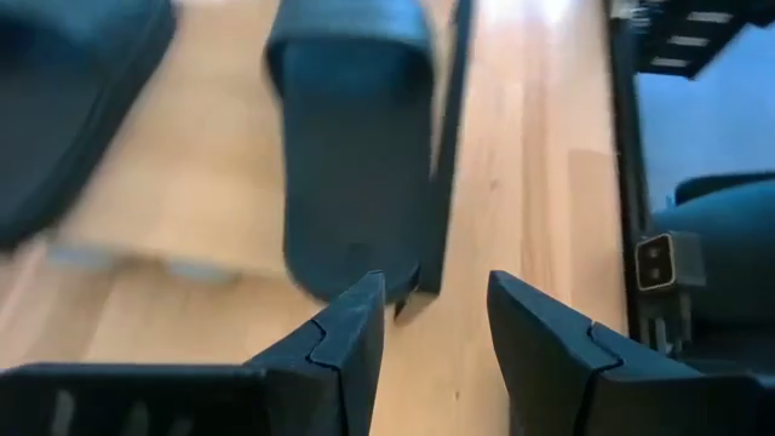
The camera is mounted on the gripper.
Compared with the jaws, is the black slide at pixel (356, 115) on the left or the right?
left
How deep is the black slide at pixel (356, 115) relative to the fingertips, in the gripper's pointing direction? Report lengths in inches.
8 in
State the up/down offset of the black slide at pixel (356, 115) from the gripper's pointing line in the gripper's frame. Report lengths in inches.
up 1 in
